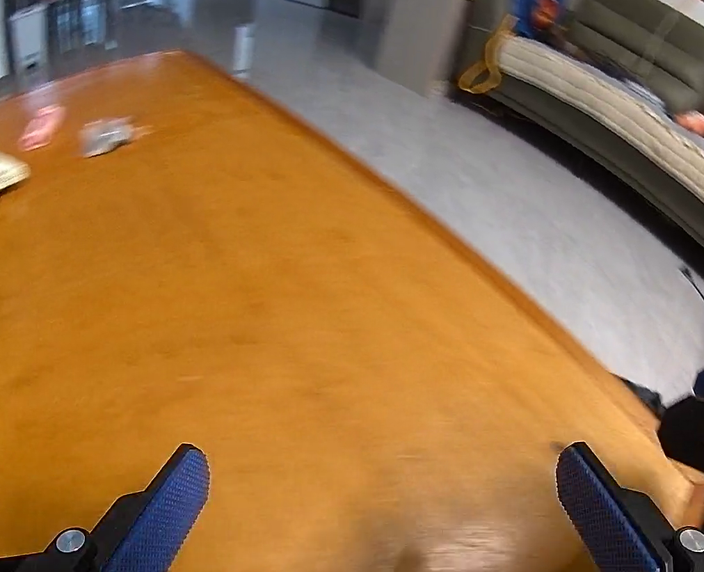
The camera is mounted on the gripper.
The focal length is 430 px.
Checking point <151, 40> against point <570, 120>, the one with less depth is point <570, 120>.
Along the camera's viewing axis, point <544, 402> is 202 mm out.
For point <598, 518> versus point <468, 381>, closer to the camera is point <598, 518>.
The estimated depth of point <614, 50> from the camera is 1523 mm.
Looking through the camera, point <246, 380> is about 184 mm away.
